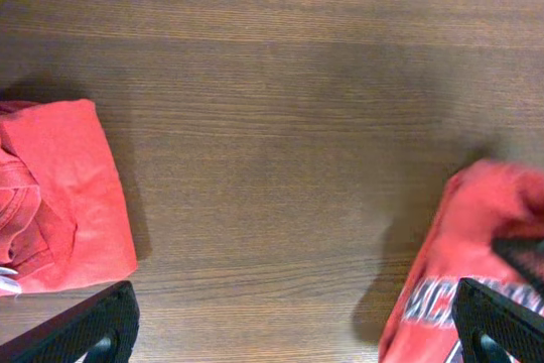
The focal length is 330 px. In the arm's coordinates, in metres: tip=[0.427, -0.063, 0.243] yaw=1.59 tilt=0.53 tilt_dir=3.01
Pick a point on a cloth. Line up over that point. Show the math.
Cloth: pixel (53, 235)
Where the gripper would land: (276, 230)
Error right in the picture ~ -0.211 m
Error up in the picture ~ -0.003 m
Picture right, in the arm's axes = (cos(yaw), sin(yaw)) = (cos(1.59), sin(1.59)) = (-0.019, 1.000)
Picture up, in the arm's axes = (-sin(yaw), cos(yaw)) = (-1.000, -0.019)
Move = error right * picture right + error up * picture up = -0.211 * (-0.019, 1.000) + (-0.003) * (-1.000, -0.019) = (0.007, -0.211) m
Goal = tip + move = (0.427, -0.063) + (0.007, -0.211) = (0.434, -0.274) m
Distance to move = sqrt(0.007**2 + (-0.211)**2) = 0.211 m
Lined up to begin with (within 0.02 m)? 0.211 >= 0.02, so no
